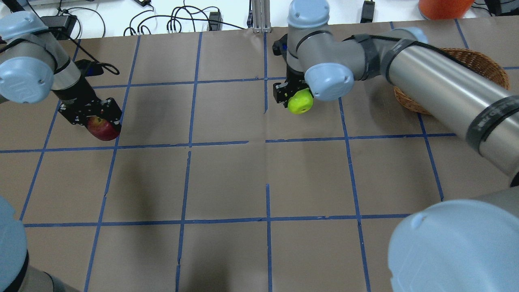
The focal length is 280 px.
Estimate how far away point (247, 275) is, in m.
0.729
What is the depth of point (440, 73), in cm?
38.9
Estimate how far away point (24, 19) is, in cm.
52.3
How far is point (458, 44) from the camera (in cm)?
98.9
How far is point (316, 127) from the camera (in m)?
0.896
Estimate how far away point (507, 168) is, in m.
0.301
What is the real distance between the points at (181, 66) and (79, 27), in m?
0.592
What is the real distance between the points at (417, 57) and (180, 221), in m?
0.685
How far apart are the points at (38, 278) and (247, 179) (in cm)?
56.3
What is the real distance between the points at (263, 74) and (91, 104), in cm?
53.6
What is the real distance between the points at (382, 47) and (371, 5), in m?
0.853
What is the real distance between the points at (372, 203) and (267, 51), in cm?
62.7
